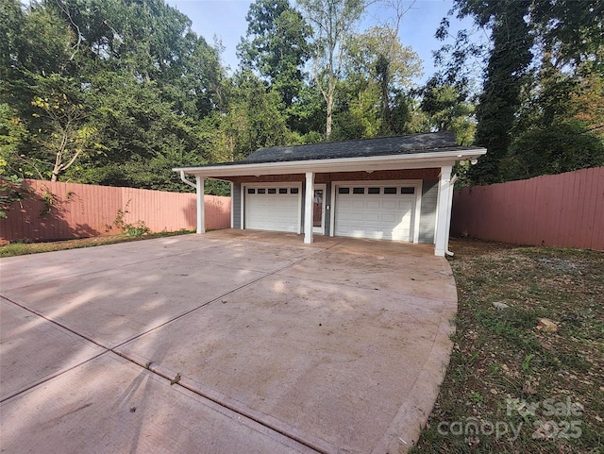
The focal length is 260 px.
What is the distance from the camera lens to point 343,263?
196 inches

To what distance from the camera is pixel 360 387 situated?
1643 mm

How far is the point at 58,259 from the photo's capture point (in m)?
5.08

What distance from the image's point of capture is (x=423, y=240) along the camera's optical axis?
7.82 m

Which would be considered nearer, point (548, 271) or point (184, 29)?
point (548, 271)

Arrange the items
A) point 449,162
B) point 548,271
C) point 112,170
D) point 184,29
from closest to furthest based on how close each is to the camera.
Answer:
point 548,271 → point 449,162 → point 112,170 → point 184,29

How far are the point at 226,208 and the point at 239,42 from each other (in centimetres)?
1662

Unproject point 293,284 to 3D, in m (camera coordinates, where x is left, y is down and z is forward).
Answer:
(0.13, 0.83, 3.68)

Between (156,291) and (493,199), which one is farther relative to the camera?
(493,199)

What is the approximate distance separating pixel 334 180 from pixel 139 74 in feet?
57.4

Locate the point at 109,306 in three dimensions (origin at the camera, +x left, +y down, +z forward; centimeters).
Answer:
(216, 89, 287)

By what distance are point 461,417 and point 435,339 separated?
85 cm

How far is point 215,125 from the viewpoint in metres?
18.2

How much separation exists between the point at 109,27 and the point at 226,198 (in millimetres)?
15553

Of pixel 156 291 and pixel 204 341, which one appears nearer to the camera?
pixel 204 341

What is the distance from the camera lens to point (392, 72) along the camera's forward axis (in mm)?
16828

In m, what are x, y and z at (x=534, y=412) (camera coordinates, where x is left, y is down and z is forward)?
(-1.29, 1.03, 1.43)

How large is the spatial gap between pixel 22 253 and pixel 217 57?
19.5 meters

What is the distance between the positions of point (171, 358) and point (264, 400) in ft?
2.83

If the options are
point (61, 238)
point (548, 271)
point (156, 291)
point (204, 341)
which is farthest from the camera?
point (61, 238)

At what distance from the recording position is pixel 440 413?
4.72 ft

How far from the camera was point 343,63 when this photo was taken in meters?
17.2

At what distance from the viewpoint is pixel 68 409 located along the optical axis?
145 cm
